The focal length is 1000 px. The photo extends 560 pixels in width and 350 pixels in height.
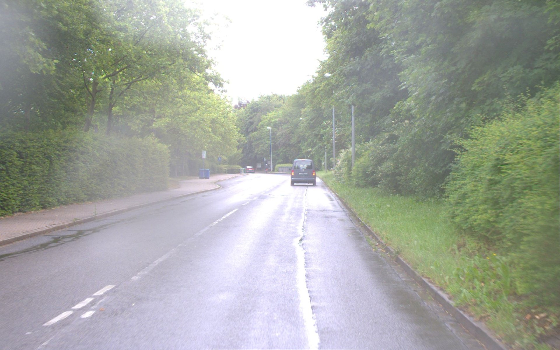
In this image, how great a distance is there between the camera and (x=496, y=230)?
13304mm

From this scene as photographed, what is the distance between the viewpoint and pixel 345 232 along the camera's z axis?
2046 cm

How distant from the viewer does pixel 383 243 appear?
59.3 feet

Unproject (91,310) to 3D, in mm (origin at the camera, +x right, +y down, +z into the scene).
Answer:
(-1855, 1377, 9944)

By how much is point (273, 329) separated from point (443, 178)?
16882 millimetres

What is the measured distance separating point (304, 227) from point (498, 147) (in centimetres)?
850

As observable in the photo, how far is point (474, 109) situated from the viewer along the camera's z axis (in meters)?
19.0

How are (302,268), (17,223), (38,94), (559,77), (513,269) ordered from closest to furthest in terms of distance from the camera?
1. (513,269)
2. (302,268)
3. (559,77)
4. (17,223)
5. (38,94)

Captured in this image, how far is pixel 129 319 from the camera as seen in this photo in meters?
9.49

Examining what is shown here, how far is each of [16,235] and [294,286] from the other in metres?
9.60

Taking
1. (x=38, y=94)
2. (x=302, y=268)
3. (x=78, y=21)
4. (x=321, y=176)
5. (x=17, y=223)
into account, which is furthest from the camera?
(x=321, y=176)

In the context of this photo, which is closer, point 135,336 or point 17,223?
point 135,336

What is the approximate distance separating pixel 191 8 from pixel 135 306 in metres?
29.9

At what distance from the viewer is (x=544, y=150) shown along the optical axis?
1092 cm

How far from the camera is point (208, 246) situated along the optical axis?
1730 centimetres

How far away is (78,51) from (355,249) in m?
14.2

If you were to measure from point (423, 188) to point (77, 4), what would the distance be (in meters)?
10.6

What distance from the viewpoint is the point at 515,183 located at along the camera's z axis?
36.8 feet

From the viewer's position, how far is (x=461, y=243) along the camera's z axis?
14.4m

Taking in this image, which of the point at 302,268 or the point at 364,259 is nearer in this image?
the point at 302,268

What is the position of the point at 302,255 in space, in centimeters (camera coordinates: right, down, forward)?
(39, 133, 1586)

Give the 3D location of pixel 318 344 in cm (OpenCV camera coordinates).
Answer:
(33, 141, 820)

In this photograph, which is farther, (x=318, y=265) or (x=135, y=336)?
(x=318, y=265)
